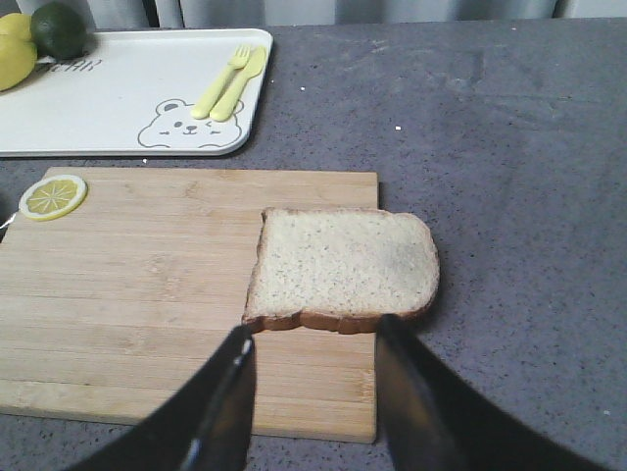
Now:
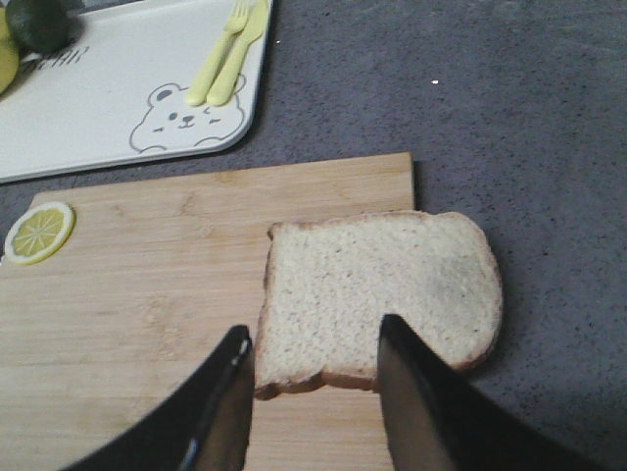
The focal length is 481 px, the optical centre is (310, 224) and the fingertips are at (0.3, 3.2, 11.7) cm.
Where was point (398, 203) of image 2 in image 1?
[365, 206]
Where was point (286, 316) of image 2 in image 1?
[274, 272]
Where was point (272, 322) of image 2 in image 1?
[263, 275]
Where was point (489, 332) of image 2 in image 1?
[428, 294]
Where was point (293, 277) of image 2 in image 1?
[281, 246]
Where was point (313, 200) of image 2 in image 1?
[297, 198]
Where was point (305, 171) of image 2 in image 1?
[292, 176]
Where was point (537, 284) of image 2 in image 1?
[464, 275]
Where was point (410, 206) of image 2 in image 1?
[376, 207]
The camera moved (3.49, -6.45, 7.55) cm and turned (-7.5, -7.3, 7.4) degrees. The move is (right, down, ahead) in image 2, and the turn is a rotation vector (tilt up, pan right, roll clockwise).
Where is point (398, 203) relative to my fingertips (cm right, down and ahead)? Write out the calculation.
In image 1: (365, 206)
Lens distortion: small
With the camera's turn undone = (365, 206) rotated by (7.5, 7.3, -7.4) degrees = (422, 130)
Parallax in y = 130 − 203 = -73 px
Pixels from centre = 130 − 224 = -94 px
Depth = (focal length × move down − pixels from centre × move ahead) / parallax = (481 × (-6.45) − (-94) × 7.55) / (-73) = (-3102.45 − (-709.7)) / (-73) = -2392.75 / (-73) = 32.8 cm
Right of the camera = (x − centre x) × depth / focal length = (398 − 310) × 32.8 / 481 = 6.0 cm
Down from the camera = (y − centre y) × depth / focal length = (203 − 224) × 32.8 / 481 = -1.4 cm
Offset = (right, down, depth) − fingertips = (6.0, -1.4, 32.8) − (0.3, 3.2, 11.7) = (5.7, -4.6, 21.1) cm
If I closed now, would that point be between the fingertips? no
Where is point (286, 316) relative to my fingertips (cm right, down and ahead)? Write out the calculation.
In image 1: (274, 272)
Lens distortion: small
With the camera's turn undone = (274, 272) rotated by (7.5, 7.3, -7.4) degrees = (338, 209)
Parallax in y = 209 − 316 = -107 px
Pixels from centre = 209 − 224 = -15 px
Depth = (focal length × move down − pixels from centre × move ahead) / parallax = (481 × (-6.45) − (-15) × 7.55) / (-107) = (-3102.45 − (-113.25)) / (-107) = -2989.2 / (-107) = 27.9 cm
Right of the camera = (x − centre x) × depth / focal length = (286 − 310) × 27.9 / 481 = -1.4 cm
Down from the camera = (y − centre y) × depth / focal length = (316 − 224) × 27.9 / 481 = 5.3 cm
Offset = (right, down, depth) − fingertips = (-1.4, 5.3, 27.9) − (0.3, 3.2, 11.7) = (-1.7, 2.1, 16.2) cm
If I closed now, would that point be between the fingertips? no
